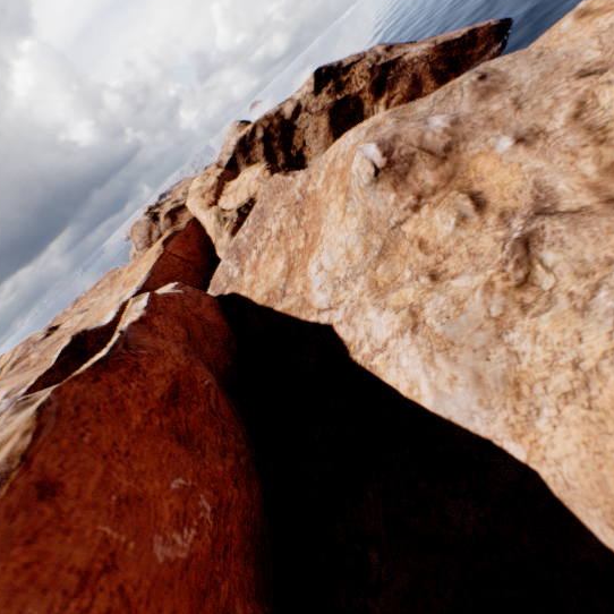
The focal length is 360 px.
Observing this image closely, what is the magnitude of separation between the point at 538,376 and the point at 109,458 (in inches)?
388

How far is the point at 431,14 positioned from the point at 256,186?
68.0 m

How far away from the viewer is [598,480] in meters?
6.92

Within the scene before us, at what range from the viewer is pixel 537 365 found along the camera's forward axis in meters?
8.65

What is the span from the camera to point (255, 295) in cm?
2176

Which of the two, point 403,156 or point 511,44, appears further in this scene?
point 511,44

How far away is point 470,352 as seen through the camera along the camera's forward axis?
10.2m

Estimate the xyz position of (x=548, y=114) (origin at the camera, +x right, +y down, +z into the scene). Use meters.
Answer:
(8.46, -6.72, 12.19)

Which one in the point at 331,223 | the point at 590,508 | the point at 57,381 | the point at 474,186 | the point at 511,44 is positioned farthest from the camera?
the point at 511,44

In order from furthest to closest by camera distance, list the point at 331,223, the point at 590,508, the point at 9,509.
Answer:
the point at 331,223
the point at 590,508
the point at 9,509

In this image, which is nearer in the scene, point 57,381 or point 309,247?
point 309,247

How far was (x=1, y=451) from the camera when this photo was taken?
6.89 meters

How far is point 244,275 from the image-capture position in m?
23.0

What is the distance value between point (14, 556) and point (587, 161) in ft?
52.2

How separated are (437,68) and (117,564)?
4786 centimetres

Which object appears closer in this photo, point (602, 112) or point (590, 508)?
point (590, 508)

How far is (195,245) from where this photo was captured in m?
35.7

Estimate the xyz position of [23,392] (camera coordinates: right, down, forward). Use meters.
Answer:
(-19.18, 5.78, 25.78)

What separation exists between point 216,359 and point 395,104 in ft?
121

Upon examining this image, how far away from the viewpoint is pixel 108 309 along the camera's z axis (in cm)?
3379

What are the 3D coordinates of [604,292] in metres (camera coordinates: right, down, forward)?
(6.74, -0.33, 7.83)

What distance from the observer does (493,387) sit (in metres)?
9.53

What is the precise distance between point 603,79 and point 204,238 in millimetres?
32715
